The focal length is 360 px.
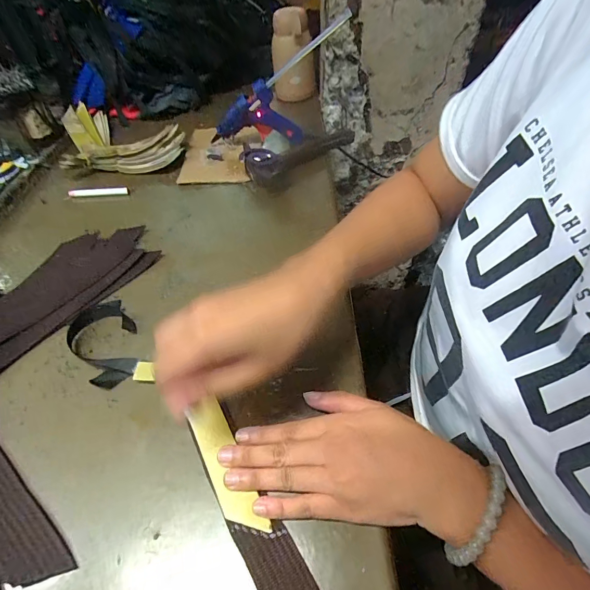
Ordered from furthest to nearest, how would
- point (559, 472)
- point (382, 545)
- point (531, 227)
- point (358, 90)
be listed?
point (358, 90) > point (382, 545) > point (531, 227) > point (559, 472)

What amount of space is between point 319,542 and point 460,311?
18.0cm

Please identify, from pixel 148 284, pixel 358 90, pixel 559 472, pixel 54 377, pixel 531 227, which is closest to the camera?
pixel 559 472

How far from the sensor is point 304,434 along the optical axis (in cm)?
26.6

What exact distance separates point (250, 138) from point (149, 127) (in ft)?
0.774

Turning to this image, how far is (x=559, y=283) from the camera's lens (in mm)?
189

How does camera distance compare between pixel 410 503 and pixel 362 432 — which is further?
pixel 362 432

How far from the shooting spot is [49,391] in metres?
0.322

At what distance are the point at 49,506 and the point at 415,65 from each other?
65.7cm

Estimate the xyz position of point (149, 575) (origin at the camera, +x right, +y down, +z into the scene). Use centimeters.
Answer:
(-9.5, 18.2, 23.2)

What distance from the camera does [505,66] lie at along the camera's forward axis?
23.9 cm

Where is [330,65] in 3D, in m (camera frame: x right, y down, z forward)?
(0.056, -0.366, 0.569)

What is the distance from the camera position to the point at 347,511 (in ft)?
0.757

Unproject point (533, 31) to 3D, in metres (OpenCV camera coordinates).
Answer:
(0.146, -0.161, 0.218)

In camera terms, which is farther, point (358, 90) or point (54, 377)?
point (358, 90)

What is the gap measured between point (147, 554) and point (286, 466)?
107 millimetres

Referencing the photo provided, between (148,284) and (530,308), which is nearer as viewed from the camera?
(530,308)

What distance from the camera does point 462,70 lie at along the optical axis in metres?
0.532

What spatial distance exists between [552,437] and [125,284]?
0.393 metres

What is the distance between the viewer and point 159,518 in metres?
0.249

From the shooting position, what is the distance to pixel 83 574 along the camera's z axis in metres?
0.234

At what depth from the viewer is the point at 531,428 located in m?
0.192

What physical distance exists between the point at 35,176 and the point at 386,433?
609 mm
